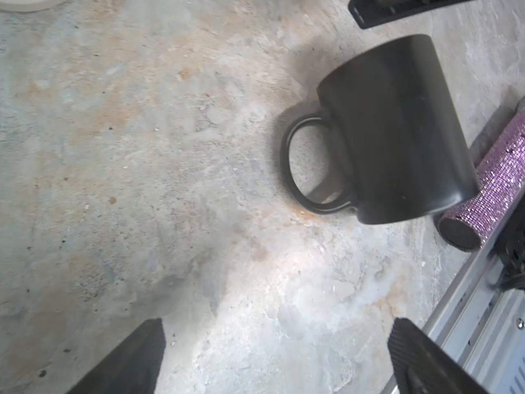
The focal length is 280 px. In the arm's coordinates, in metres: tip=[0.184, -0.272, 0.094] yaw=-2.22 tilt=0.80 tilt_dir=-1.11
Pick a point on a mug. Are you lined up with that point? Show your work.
Mug: at (388, 132)
Where the gripper would land, going straight down: (222, 288)
Offset right in the picture ≈ 0.088 m
Offset up in the picture ≈ 0.088 m
Picture right, in the arm's axes = (cos(yaw), sin(yaw)) = (cos(-2.22), sin(-2.22)) = (-0.605, -0.797)
Picture up, in the arm's axes = (-sin(yaw), cos(yaw)) = (0.797, -0.605)
Move = offset right × picture right + offset up × picture up = 0.088 × (-0.605, -0.797) + 0.088 × (0.797, -0.605) = (0.017, -0.123) m
New position = tip + move = (0.184, -0.272) + (0.017, -0.123) = (0.201, -0.395) m
Length of the move = √(0.017² + (-0.123)²) = 0.124 m
Lined up (within 0.02 m)? 0.124 ≥ 0.02, so no
